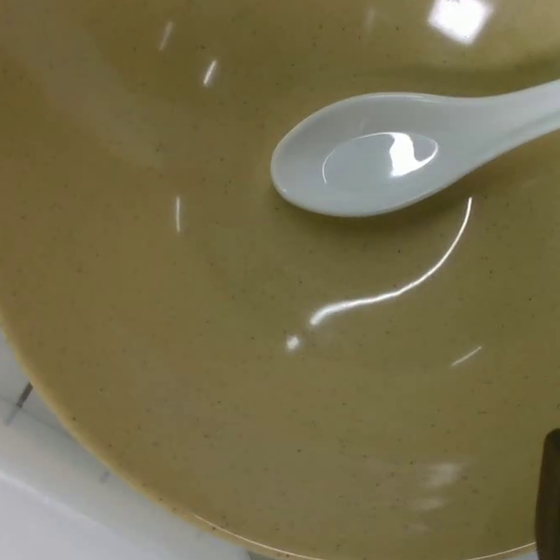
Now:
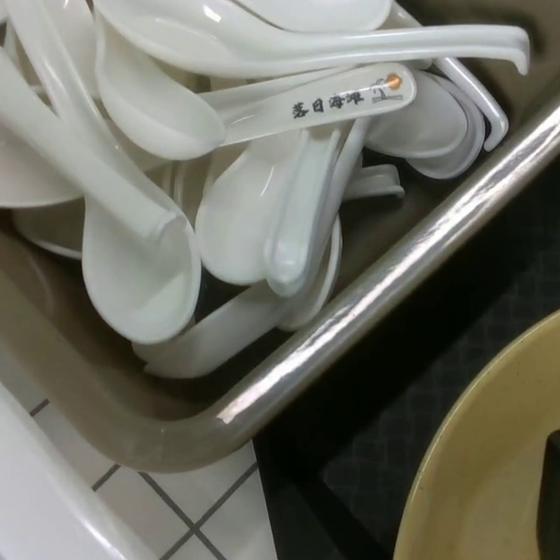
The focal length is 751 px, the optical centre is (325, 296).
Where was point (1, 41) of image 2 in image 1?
out of view
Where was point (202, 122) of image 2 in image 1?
out of view
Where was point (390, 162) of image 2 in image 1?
out of view
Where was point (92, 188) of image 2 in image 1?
out of view
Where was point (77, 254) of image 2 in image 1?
out of view
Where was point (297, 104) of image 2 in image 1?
out of view
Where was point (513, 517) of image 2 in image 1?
[159, 115]
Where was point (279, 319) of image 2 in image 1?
out of view
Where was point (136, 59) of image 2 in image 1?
out of view
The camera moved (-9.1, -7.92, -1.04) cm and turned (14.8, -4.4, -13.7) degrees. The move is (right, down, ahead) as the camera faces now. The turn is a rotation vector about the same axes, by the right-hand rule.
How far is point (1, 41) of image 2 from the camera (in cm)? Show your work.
Same point in image 1: out of view, so can't triangulate
Depth ≈ 30.3 cm
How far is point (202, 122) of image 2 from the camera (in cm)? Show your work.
Same point in image 1: out of view, so can't triangulate
Depth ≈ 26.9 cm
